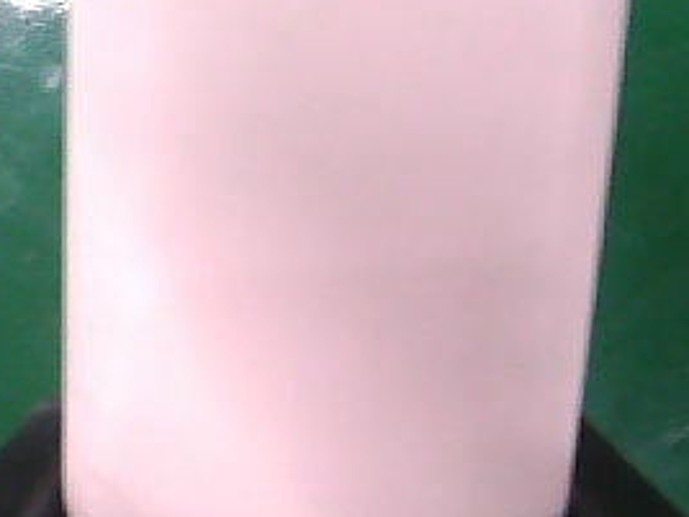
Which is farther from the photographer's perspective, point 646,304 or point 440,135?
point 646,304

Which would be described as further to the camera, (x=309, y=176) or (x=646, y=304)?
(x=646, y=304)

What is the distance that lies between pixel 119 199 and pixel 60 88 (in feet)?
0.620

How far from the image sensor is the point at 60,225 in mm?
278

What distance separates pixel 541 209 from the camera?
0.092 meters

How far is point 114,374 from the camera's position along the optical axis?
9.6cm

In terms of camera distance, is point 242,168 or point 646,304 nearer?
point 242,168

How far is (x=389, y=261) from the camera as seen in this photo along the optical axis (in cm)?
9.0

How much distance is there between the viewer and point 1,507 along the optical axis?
9.4 cm

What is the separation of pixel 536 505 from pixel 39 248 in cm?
20.0

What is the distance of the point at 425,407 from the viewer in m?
0.093

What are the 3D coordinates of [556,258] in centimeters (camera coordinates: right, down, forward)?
(1.6, 0.0, 9.4)

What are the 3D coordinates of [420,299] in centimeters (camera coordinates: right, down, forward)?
(0.5, 0.3, 9.1)

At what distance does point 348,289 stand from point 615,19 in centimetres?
2.7

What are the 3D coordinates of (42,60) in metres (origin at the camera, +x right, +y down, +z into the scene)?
(-0.065, -0.043, 0.272)

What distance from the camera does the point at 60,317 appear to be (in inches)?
11.01

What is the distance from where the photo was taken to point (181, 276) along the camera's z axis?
0.091 m

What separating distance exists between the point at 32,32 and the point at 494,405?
0.659 ft

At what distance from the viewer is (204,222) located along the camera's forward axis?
90mm
